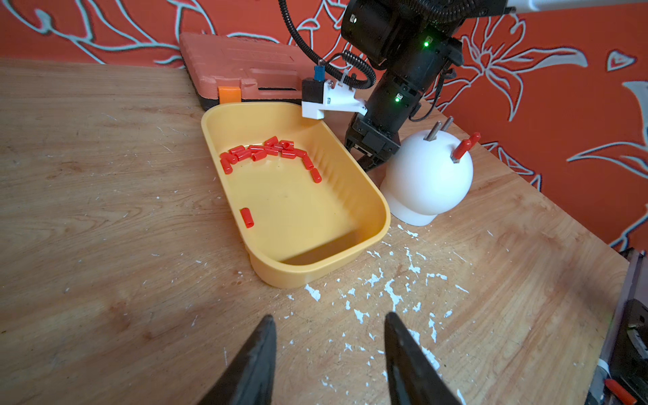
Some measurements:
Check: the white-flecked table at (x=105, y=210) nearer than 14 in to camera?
Yes
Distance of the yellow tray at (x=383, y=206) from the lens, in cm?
About 26.6 cm
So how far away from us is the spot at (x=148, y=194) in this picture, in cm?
About 26.2 cm
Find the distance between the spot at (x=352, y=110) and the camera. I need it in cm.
About 30.0 cm
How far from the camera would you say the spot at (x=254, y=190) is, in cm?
About 30.6 cm
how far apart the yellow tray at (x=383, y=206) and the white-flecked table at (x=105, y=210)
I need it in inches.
About 11.8 in
